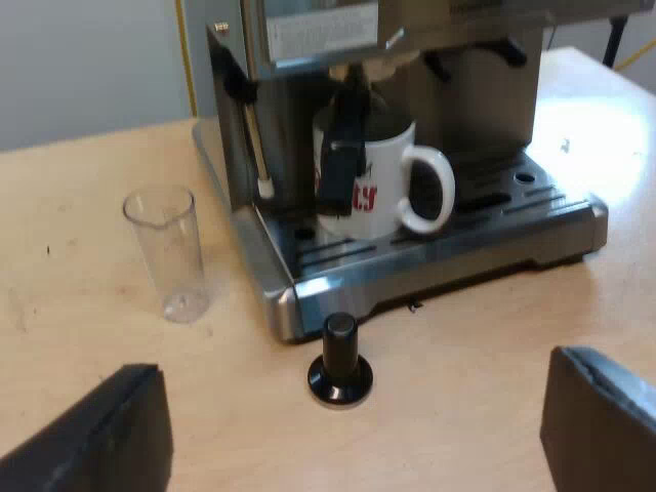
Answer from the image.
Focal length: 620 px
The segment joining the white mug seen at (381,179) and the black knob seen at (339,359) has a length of 14cm.
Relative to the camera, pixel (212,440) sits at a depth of 44cm.
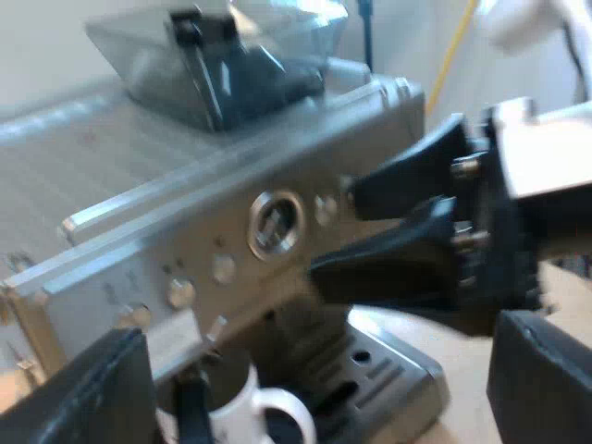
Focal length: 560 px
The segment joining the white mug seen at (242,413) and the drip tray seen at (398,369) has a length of 19cm.
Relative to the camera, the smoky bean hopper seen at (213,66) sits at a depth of 35cm.
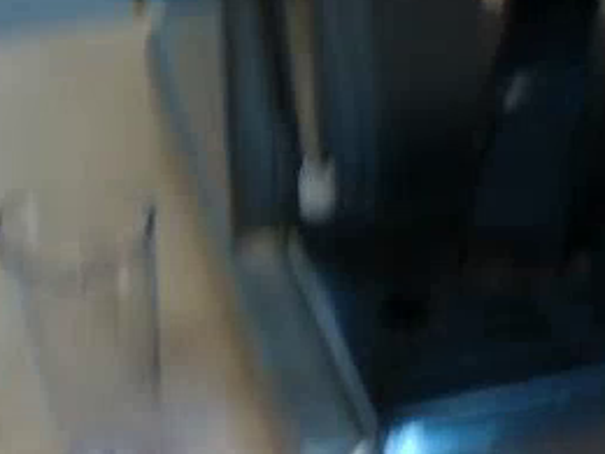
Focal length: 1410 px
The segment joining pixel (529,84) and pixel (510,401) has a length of 15cm.
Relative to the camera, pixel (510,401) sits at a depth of 46cm.
